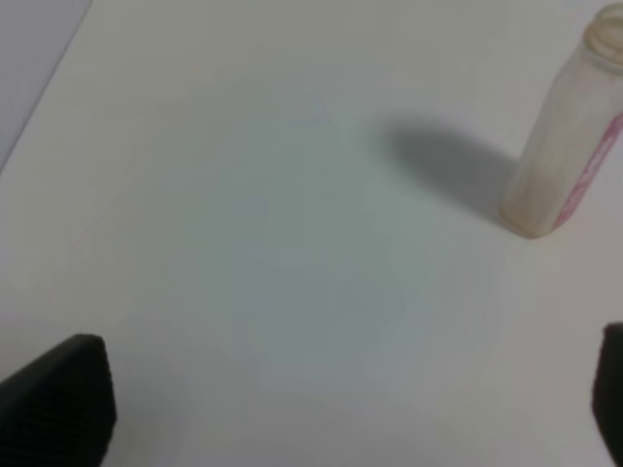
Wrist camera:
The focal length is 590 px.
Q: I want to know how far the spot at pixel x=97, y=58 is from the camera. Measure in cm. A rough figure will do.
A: About 52 centimeters
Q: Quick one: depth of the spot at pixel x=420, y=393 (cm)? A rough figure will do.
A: About 32 centimeters
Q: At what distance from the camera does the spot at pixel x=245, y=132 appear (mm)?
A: About 461 millimeters
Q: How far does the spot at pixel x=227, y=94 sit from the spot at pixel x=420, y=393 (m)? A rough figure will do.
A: About 0.29 meters
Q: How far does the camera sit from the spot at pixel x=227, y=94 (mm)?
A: About 492 millimeters
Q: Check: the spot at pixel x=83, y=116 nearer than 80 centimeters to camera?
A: Yes
